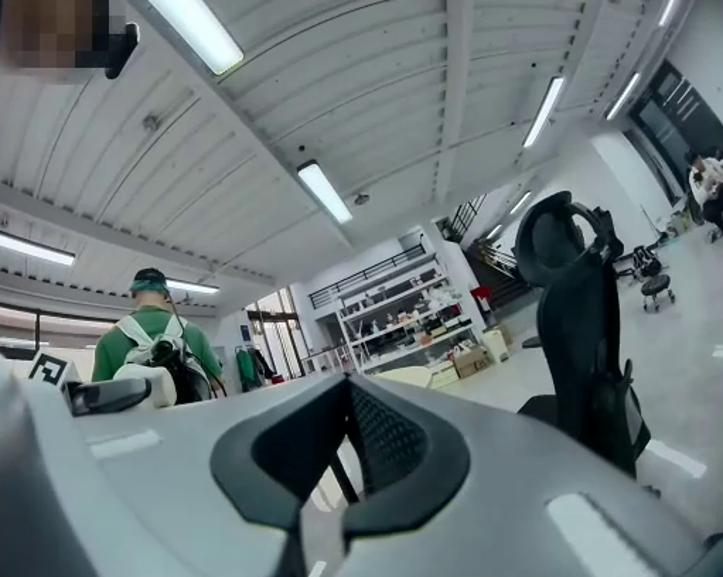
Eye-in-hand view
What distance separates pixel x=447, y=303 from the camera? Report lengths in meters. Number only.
2.968
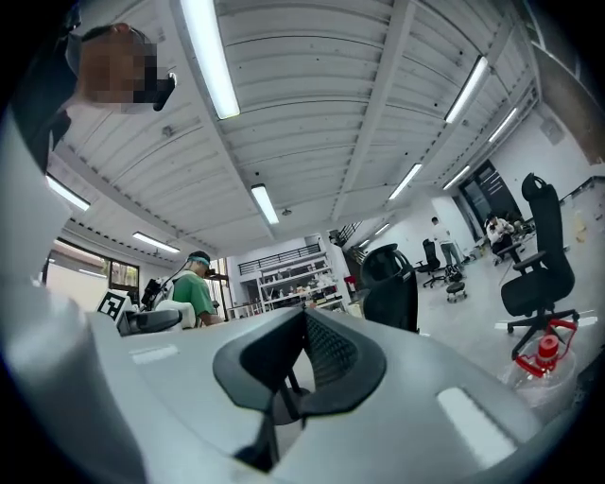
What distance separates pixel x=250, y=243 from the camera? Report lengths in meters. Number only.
3.951
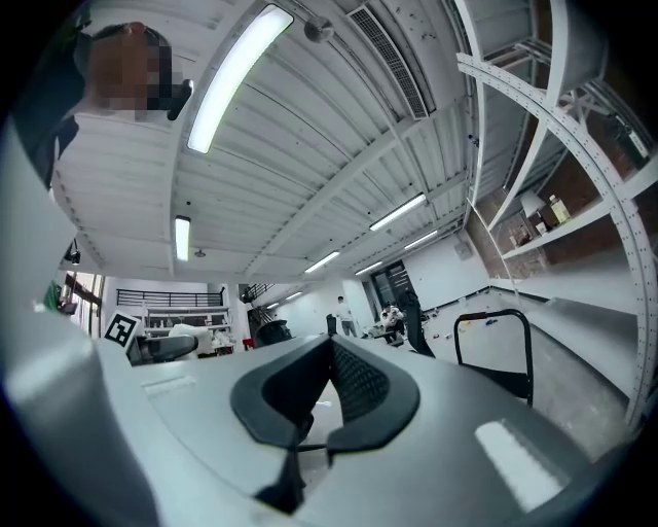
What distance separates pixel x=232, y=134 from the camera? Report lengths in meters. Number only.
1.092
